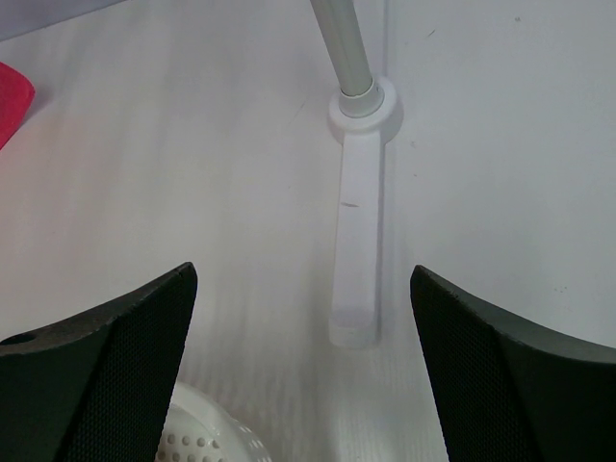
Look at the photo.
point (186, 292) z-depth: 13.8 centimetres.
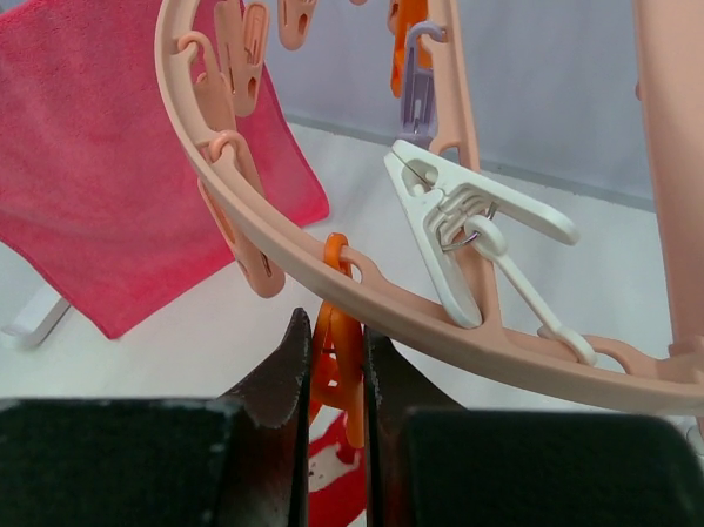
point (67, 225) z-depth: 41.0 centimetres.
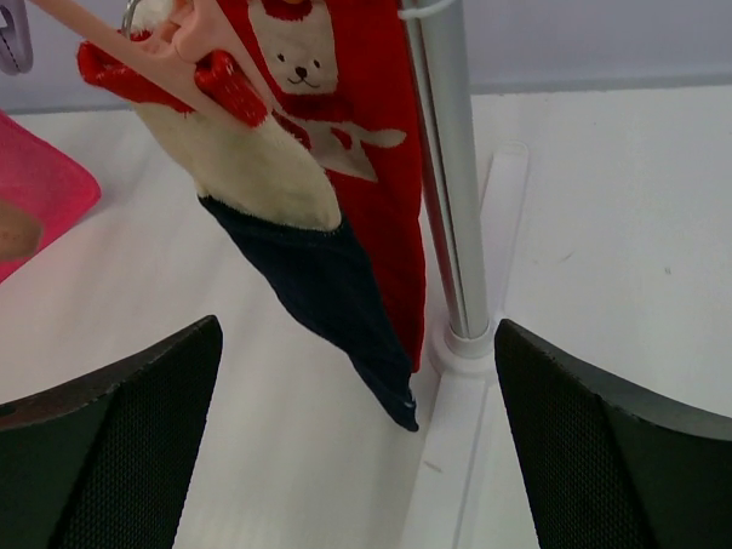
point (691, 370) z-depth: 30.3 centimetres.
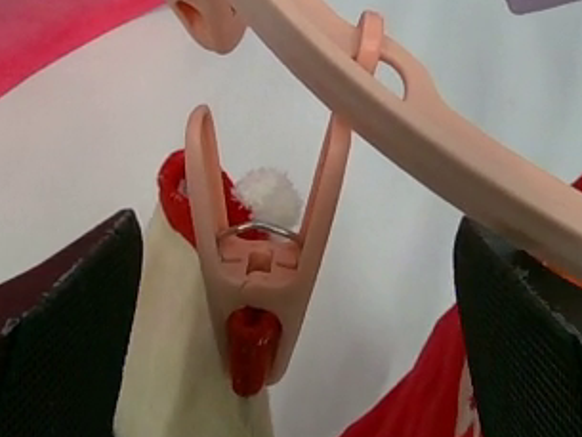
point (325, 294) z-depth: 43.7 centimetres.
